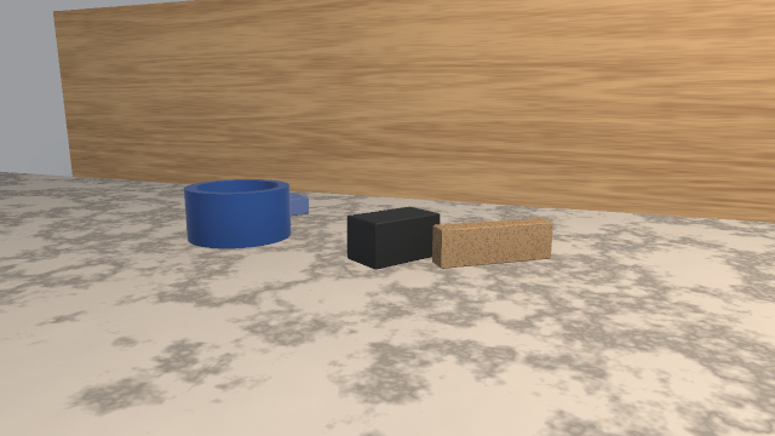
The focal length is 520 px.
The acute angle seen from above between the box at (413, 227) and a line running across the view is 38°.
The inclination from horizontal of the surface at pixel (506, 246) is 90°.
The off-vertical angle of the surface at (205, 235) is 0°.
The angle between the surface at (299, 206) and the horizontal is 90°.
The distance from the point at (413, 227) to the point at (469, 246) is 5 cm.
